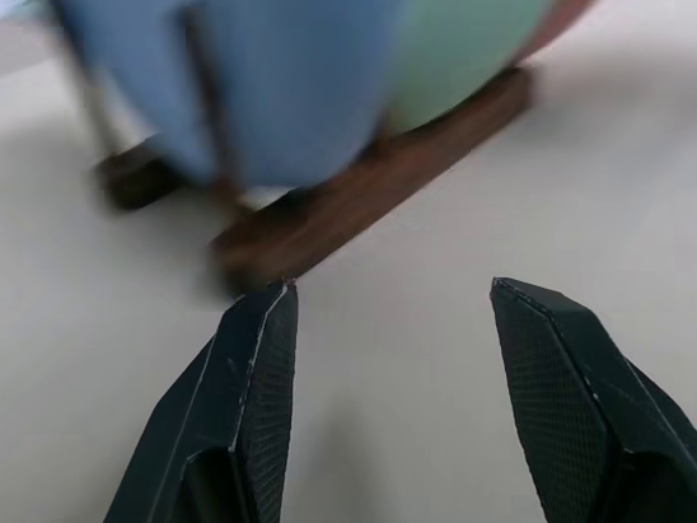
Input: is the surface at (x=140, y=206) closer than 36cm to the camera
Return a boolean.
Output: true
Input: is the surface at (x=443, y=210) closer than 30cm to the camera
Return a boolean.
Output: true
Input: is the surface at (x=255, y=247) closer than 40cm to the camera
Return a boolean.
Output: true
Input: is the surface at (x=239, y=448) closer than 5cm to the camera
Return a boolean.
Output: false
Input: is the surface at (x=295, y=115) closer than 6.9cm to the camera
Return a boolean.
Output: false
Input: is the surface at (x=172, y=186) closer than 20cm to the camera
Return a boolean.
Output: false
